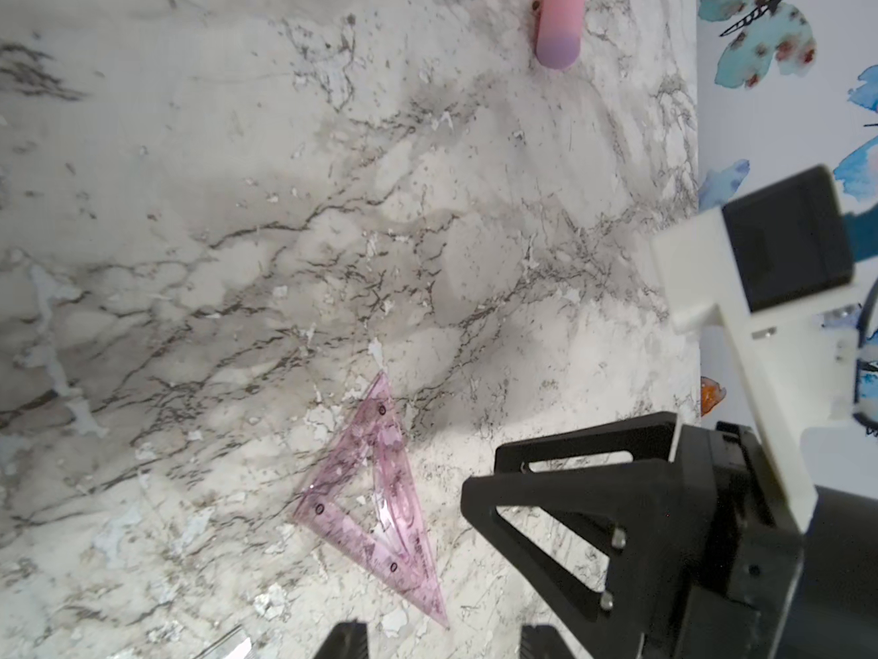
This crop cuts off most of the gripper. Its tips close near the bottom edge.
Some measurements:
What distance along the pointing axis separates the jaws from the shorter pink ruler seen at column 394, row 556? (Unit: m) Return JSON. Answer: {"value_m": 0.093}
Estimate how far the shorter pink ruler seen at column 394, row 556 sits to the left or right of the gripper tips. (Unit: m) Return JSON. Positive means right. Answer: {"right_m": -0.022}
